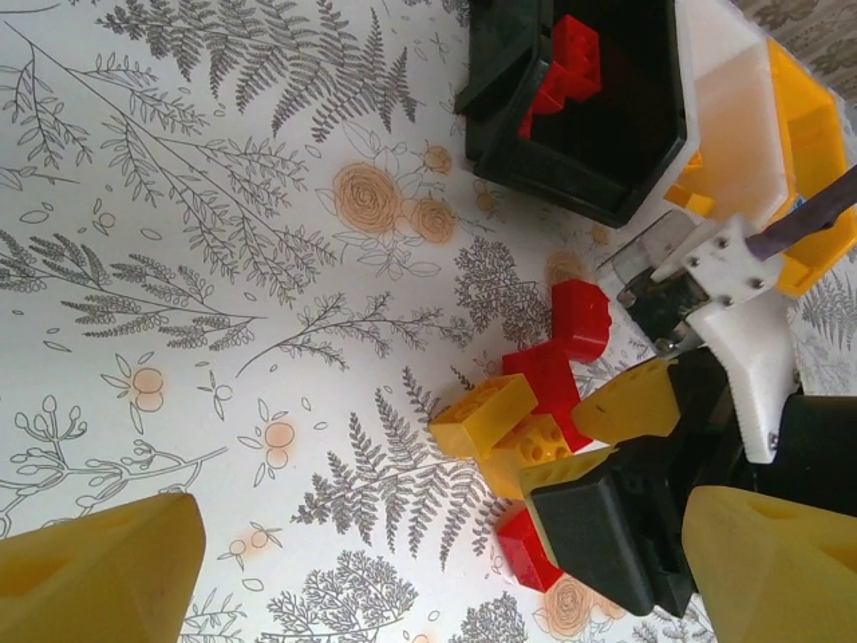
How far does the square yellow brick at [465, 432] sit from the gripper fingertips (cm)? Answer: The separation between the fingertips and the square yellow brick at [465, 432] measures 15 centimetres.
